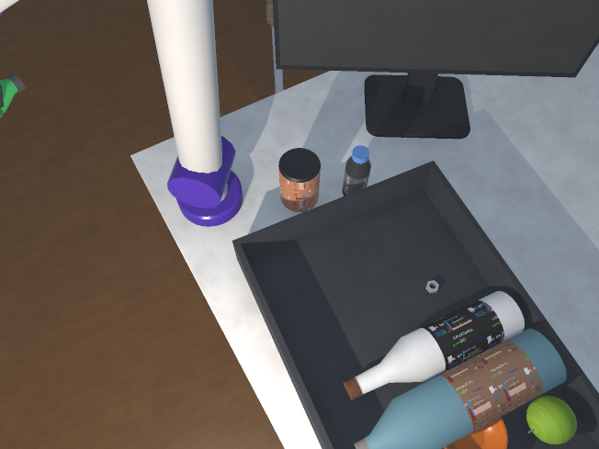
**What's the depth to the point at <107, 385>? A rough figure will do.**
140 centimeters

**what is distance between the monitor seen at <441, 31> and the can seen at <299, 179>
A rough figure will do.**
37 centimeters

**How far away from the viewer does the point at <424, 445> sit? A rough figure will do.**
64 centimeters

**The can seen at <299, 179>: less than 36 centimeters from camera?**
nope

**Need depth of the bottle seen at <356, 170> from the camera. A rough figure will do.**
87 centimeters

**whether the monitor seen at <441, 31> is farther from the viewer than the point at <544, 128>**
nope

**the camera and the point at <472, 286> more than 57 centimeters apart?**
yep

**What's the camera's distance to the point at <448, 225>? A rough figure will do.**
92 centimeters

